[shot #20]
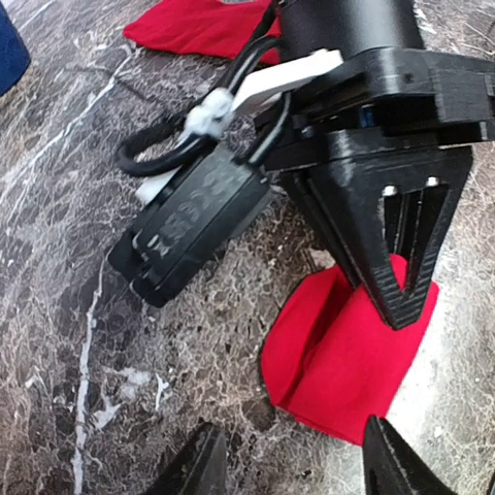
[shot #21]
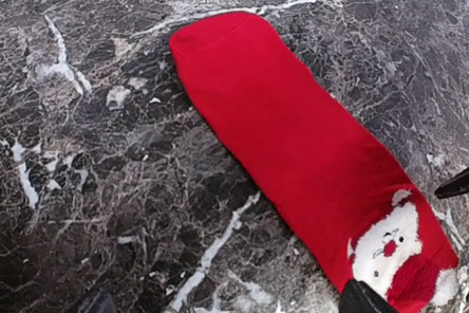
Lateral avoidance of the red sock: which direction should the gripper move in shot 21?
Left.

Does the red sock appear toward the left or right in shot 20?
Right.

